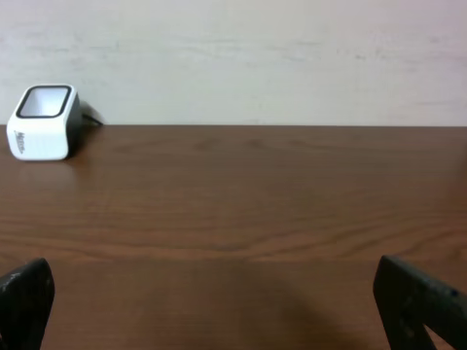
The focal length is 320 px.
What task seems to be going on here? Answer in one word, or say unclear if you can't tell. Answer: Unclear
Work out how far the scanner at x=43, y=123 is from the camera's viewpoint. Give it in cm. Answer: 45.7 cm.
How wide is the scanner at x=43, y=123, so I know how far to open the claw (cm)? Answer: 11.0 cm.
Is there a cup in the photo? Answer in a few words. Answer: No, there isn't one.
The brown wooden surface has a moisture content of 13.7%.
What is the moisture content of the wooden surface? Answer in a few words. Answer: 13.7%
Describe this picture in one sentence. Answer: A small white device with a dark-framed panel on top sits at the back left of a mostly empty brown wooden surface, against a pale wall, with two dark gripper fingers at the lower corners.
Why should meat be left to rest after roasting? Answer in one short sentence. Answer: Resting helps the meat keep its juices when it is cut.
